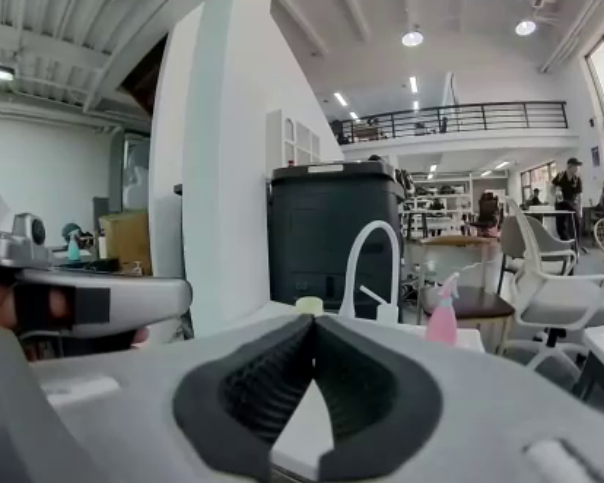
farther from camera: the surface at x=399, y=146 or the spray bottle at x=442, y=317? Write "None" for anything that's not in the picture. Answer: surface at x=399, y=146
